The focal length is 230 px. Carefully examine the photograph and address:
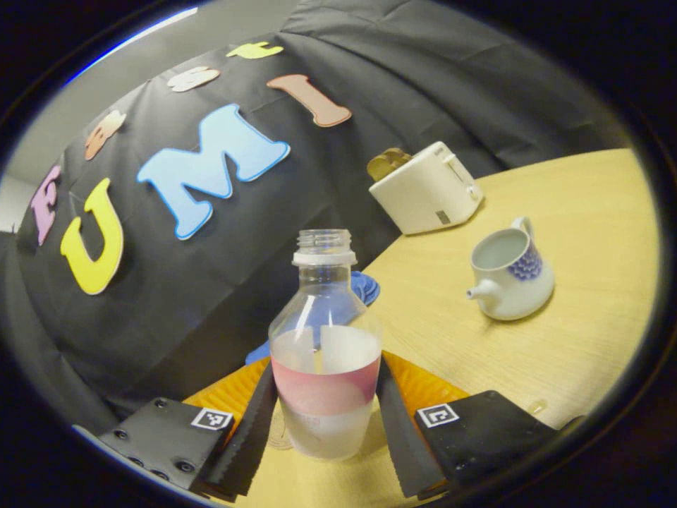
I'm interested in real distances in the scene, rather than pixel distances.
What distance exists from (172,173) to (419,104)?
0.70 meters

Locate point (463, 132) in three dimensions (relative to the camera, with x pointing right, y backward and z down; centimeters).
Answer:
(37.1, -48.7, -39.7)

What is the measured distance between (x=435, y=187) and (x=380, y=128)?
12.88 inches

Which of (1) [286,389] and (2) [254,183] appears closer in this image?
(1) [286,389]

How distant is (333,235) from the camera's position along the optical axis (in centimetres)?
10.9

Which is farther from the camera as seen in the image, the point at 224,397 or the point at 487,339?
the point at 487,339

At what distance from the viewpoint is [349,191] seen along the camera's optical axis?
56.7 cm

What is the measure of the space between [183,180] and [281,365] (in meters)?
0.57

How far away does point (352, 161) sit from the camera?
1.836 ft

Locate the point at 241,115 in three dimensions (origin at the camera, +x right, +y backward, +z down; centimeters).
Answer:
(-26.1, -47.8, -44.8)

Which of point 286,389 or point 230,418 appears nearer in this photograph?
point 230,418

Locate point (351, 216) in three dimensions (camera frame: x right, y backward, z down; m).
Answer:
(0.034, -0.568, -0.109)

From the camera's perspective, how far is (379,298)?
395 mm

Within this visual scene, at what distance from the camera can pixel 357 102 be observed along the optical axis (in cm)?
54.8

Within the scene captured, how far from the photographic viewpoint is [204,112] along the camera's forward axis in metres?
0.45

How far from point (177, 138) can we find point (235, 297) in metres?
0.53

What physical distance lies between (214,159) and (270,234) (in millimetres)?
274

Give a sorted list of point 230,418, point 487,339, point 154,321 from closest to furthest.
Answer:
point 230,418 < point 487,339 < point 154,321

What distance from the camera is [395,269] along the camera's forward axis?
457 millimetres

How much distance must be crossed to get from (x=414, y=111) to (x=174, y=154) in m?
0.67

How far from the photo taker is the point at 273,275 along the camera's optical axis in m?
0.52

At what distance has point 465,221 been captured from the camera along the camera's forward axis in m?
0.38

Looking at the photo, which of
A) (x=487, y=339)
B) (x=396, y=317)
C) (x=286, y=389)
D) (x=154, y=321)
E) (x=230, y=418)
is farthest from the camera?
(x=154, y=321)
